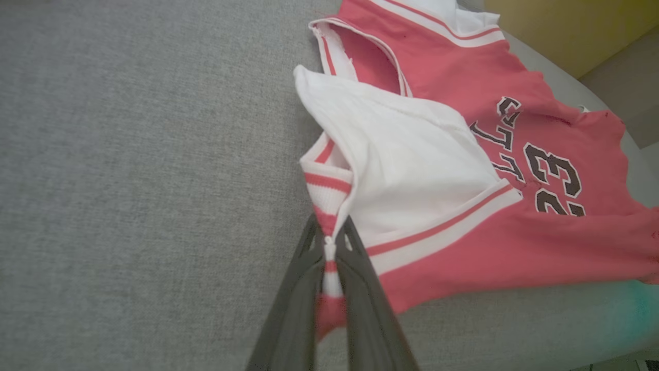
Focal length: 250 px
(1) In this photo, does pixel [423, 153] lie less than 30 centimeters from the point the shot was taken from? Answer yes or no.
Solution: yes
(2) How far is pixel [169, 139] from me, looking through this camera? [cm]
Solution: approx. 12.4 centimeters
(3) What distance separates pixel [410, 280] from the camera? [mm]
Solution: approx. 129 millimeters
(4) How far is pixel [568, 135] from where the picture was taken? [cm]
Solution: approx. 26.4 centimeters
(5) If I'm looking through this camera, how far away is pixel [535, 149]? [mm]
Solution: approx. 234 millimeters
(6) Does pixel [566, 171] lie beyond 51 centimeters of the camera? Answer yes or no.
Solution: no
